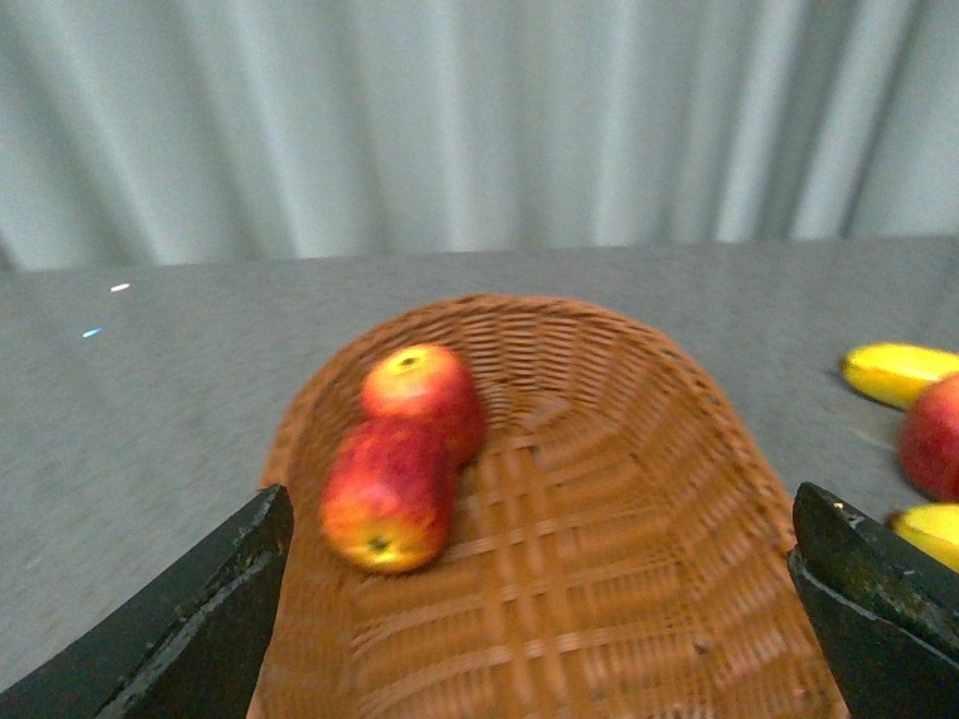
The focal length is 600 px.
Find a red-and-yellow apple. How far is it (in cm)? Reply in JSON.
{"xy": [387, 498], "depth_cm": 24.5}
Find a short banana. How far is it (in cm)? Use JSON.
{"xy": [890, 373], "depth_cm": 33.6}
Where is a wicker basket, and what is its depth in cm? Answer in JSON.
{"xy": [610, 577], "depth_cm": 26.4}
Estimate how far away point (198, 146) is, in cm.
56.8
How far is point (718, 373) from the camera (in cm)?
38.4
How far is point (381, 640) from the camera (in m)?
0.249
